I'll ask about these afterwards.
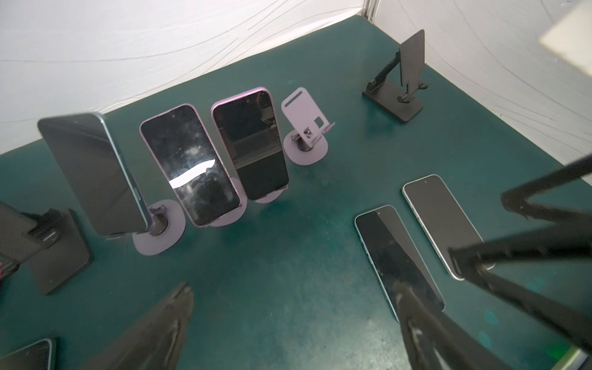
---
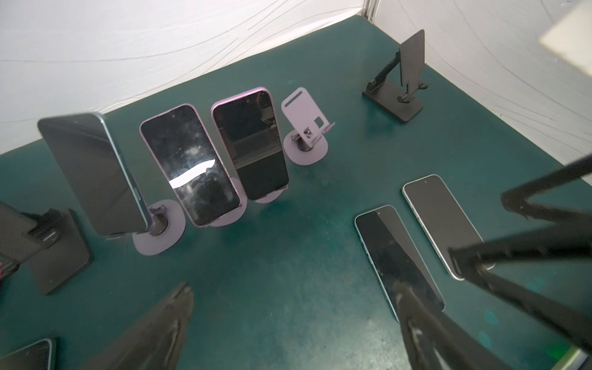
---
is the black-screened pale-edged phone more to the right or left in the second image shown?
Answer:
left
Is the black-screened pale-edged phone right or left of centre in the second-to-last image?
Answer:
left
